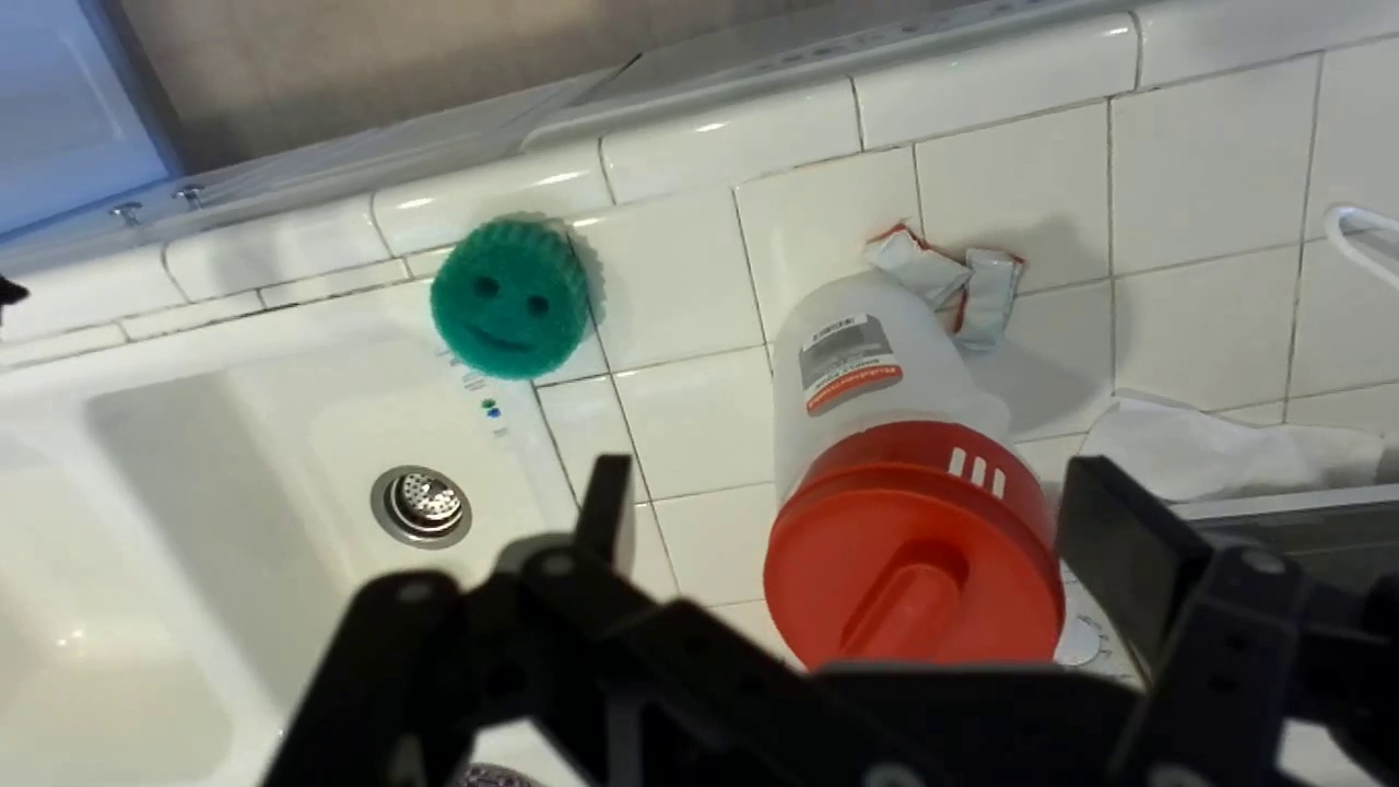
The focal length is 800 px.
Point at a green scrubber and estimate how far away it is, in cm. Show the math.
Position in the image: (510, 297)
Endpoints: (476, 228), (548, 372)
Apparent size = sqrt((548 - 476)^2 + (372 - 228)^2) = 161 px
Real size: about 9.9 cm
Depth = focal length * real size / apparent size = 800 * 9.9 / 161 = 49.2 cm
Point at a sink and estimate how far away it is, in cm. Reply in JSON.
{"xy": [220, 493], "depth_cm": 78.6}
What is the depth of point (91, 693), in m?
0.956
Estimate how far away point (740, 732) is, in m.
0.078
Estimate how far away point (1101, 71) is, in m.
0.453
